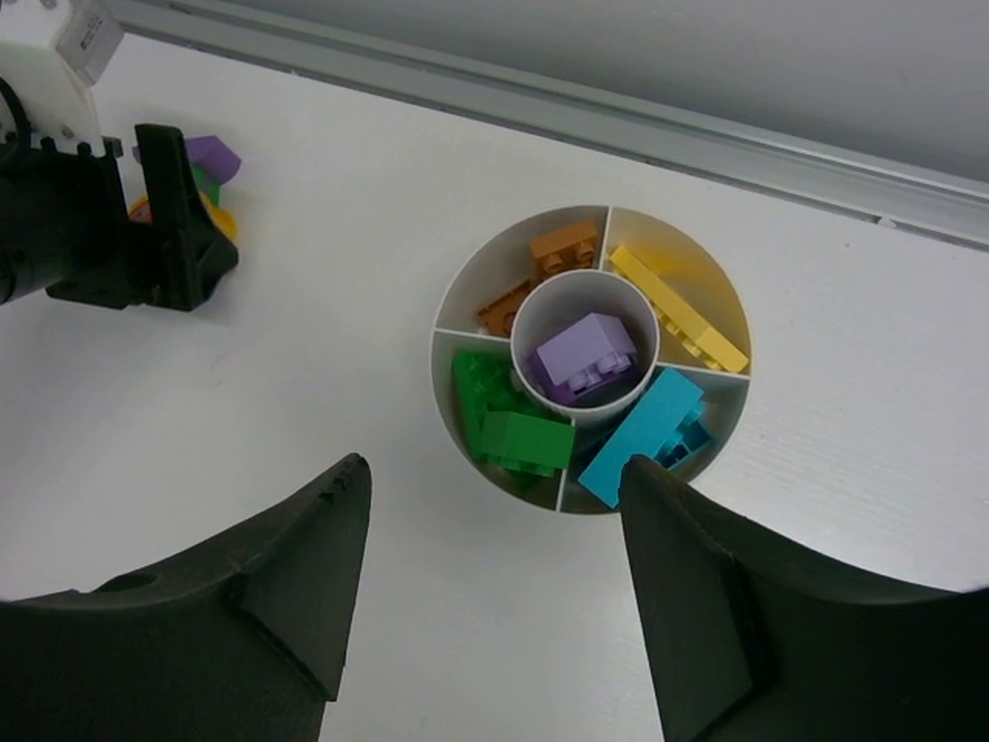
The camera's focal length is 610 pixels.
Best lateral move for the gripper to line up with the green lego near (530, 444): right.
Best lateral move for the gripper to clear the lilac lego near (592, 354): left.
